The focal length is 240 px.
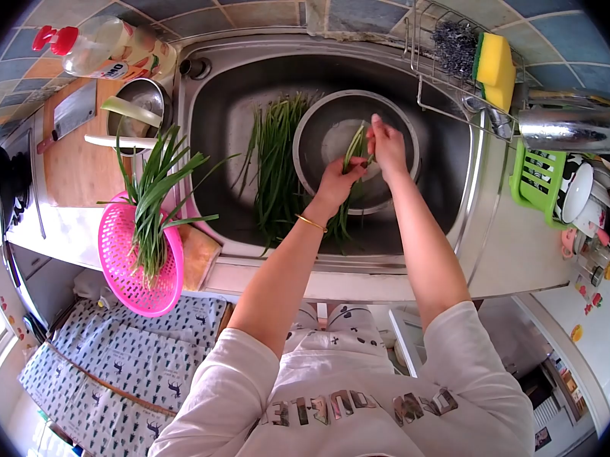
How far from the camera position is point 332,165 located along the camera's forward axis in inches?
16.31

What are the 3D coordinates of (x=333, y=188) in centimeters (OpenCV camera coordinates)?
(4.8, -6.6, 38.6)

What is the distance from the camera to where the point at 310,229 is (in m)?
0.36

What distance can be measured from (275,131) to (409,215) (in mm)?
328

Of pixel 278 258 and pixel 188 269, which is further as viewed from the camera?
pixel 188 269

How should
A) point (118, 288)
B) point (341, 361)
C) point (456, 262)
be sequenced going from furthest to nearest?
1. point (341, 361)
2. point (118, 288)
3. point (456, 262)

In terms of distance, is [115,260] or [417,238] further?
[115,260]

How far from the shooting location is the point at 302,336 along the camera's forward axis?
1.774 feet

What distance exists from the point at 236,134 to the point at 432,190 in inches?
18.17

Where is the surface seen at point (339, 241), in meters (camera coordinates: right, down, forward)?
(0.071, 0.026, 0.472)

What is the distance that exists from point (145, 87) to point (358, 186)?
1.561ft

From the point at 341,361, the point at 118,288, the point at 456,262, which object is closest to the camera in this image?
the point at 456,262

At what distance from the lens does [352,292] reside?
0.45 meters

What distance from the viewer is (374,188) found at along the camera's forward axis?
540 millimetres

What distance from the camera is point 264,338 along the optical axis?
272mm

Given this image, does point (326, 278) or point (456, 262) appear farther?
point (326, 278)

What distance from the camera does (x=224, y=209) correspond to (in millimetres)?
496

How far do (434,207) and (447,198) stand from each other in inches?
1.82

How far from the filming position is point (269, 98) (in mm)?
464

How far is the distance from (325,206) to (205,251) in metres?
0.23

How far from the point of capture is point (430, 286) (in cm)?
30.0

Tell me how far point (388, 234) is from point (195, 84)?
1.566ft

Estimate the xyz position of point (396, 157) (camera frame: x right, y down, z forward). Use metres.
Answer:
(0.157, -0.122, 0.368)
